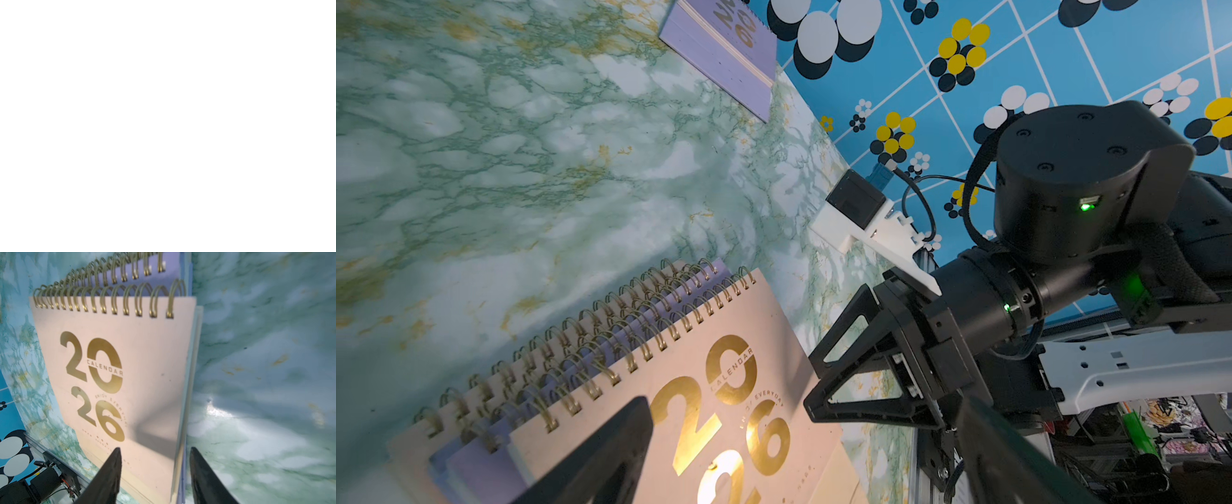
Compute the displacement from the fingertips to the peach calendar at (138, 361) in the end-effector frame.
To get to the peach calendar at (138, 361): 8 mm left, 60 mm up and 9 mm forward.
